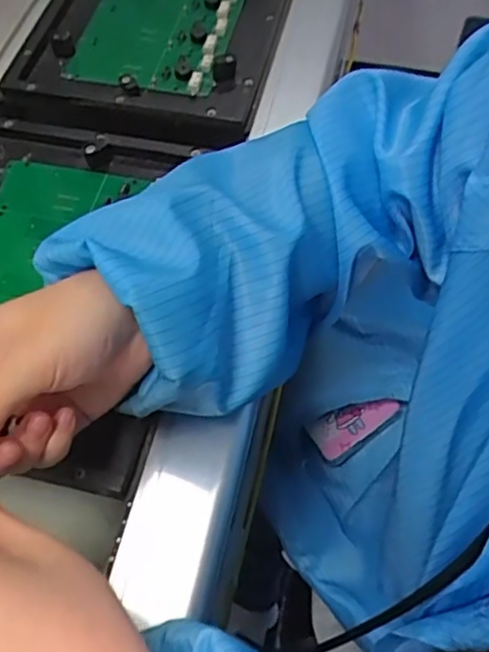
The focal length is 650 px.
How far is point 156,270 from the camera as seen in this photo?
0.283 m

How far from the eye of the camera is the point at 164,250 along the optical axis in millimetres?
297

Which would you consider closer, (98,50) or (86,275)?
(86,275)

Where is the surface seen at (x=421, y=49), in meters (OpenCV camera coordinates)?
(0.324, -0.506, 1.226)

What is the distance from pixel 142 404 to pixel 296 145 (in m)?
0.170

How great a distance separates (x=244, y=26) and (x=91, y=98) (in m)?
0.147

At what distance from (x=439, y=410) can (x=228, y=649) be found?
0.201 m

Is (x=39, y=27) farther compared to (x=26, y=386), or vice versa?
(x=39, y=27)

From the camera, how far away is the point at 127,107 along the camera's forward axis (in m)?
0.480

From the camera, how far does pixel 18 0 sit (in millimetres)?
560

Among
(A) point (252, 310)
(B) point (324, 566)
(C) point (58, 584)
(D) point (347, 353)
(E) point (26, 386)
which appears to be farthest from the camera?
(D) point (347, 353)

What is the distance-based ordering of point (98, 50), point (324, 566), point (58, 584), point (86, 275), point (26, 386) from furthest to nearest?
point (98, 50), point (324, 566), point (86, 275), point (26, 386), point (58, 584)

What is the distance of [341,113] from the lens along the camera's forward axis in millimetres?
373

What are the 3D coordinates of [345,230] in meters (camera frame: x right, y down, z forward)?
(0.054, -0.052, 0.358)

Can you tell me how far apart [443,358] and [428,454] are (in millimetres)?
59

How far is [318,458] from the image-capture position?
56.8 centimetres

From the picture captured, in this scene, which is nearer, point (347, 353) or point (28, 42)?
point (28, 42)

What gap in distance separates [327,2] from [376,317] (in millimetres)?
268

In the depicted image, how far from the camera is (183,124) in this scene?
0.476 meters

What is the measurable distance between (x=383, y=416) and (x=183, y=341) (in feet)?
1.054

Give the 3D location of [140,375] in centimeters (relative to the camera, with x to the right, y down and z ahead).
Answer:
(-5.0, 2.4, 31.3)

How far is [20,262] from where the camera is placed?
41.9 centimetres

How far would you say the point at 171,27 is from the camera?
0.536 meters
